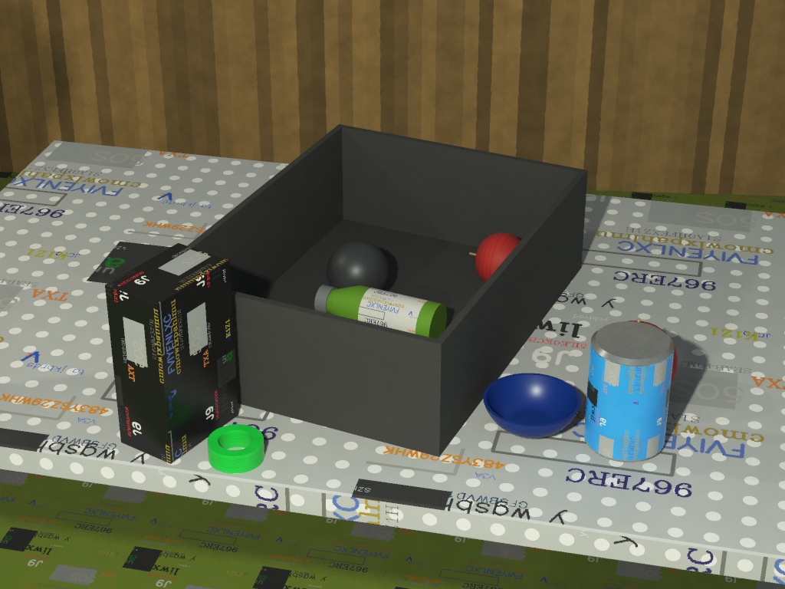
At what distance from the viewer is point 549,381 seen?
148.9cm

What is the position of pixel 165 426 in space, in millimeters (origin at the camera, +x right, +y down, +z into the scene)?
(-203, 118, 1395)

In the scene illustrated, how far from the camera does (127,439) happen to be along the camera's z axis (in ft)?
4.71

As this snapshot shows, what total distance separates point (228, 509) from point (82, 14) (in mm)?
1612

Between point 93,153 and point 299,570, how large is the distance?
40.08 inches

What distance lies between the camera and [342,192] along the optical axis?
1823 mm

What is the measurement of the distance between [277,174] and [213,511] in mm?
1351

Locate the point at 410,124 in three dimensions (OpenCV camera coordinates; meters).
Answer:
(0.047, -0.441, 4.047)

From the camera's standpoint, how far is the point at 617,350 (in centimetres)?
137.7

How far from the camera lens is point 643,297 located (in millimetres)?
1684

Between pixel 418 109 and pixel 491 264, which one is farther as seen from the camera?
pixel 418 109

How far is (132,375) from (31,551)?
151.1cm

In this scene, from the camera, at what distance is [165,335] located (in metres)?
1.35

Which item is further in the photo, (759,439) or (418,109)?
(418,109)

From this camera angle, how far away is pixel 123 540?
282.2 centimetres

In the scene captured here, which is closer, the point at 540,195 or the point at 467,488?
the point at 467,488

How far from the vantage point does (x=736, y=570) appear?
4.319ft
